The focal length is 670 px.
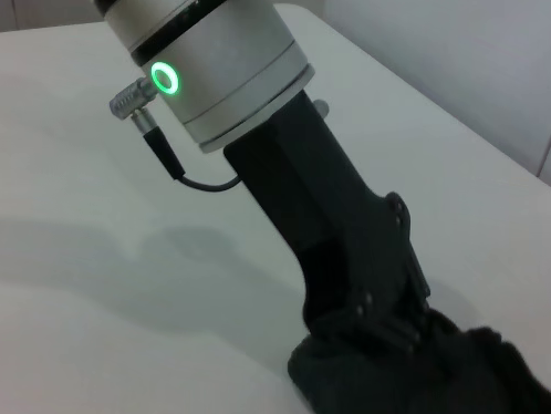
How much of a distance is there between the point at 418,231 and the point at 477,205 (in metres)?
0.063

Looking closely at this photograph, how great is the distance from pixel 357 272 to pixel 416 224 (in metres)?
0.203

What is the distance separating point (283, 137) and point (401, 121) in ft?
1.143

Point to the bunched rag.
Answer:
(423, 412)

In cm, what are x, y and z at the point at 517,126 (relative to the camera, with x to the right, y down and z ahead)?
(21.8, -7.2, 62.2)

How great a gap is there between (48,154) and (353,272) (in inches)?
12.39

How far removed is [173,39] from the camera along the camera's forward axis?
0.870 ft

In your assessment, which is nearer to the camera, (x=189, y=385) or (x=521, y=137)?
(x=189, y=385)

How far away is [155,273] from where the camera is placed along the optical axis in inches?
16.67

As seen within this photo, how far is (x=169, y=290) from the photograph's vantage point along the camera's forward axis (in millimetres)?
412

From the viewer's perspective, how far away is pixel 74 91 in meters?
0.604

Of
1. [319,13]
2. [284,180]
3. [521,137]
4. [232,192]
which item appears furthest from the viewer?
[319,13]

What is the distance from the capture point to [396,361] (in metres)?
0.311

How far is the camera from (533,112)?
0.603m

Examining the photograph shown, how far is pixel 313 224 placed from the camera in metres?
0.295

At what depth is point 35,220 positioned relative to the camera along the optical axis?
1.496 ft

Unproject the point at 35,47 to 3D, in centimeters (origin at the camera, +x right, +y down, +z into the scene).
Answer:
(-23.8, -15.8, 66.8)

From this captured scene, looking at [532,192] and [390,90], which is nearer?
[532,192]
